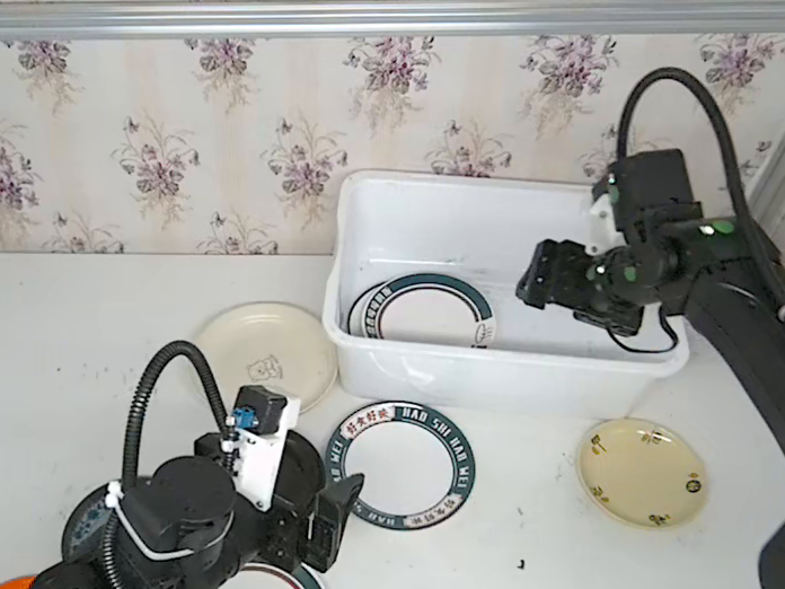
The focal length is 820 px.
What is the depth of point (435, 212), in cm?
114.5
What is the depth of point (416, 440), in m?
1.030
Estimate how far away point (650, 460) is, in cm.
101.3
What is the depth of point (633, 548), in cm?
94.8
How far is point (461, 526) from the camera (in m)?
0.953
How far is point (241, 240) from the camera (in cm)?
126.0
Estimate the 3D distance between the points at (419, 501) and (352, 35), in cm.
59.5
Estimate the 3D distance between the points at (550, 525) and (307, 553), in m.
0.406
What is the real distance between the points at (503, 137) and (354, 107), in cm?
21.8
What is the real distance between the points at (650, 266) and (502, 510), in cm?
41.3
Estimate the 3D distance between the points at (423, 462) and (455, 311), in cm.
24.4
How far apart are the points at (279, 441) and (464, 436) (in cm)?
44.6
